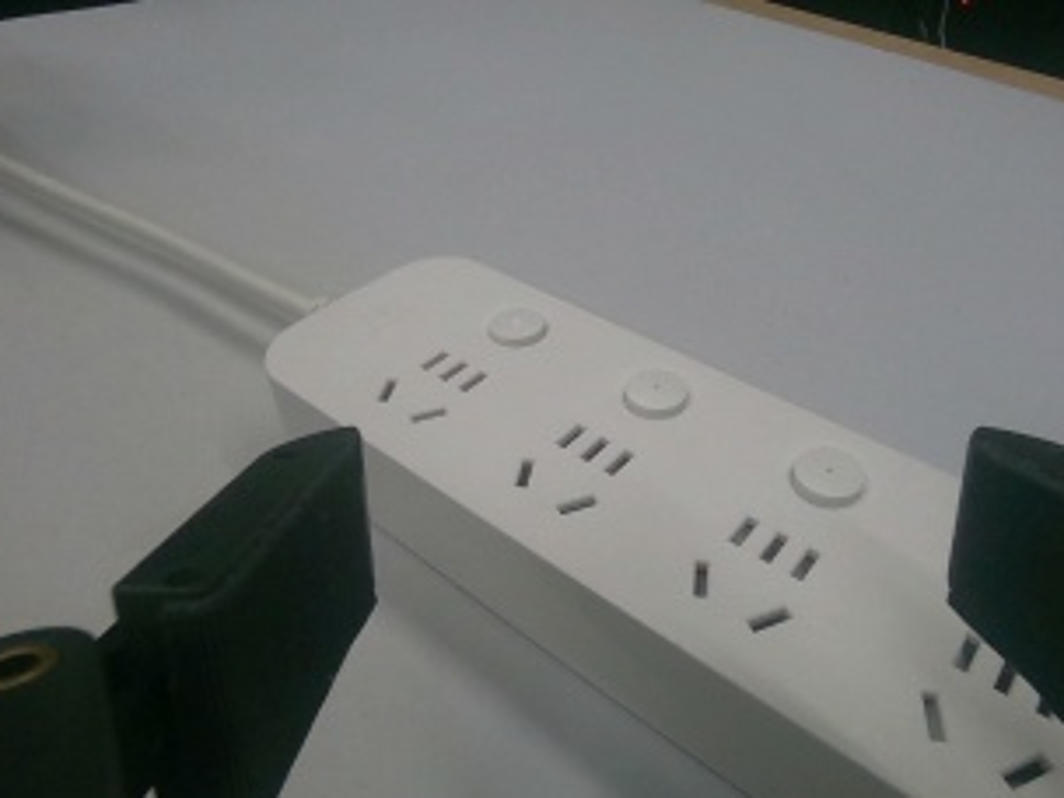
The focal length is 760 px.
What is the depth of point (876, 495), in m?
0.147
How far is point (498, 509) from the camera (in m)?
0.145
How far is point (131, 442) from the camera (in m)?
0.204
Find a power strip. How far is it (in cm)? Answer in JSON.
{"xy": [694, 533], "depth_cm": 14.0}
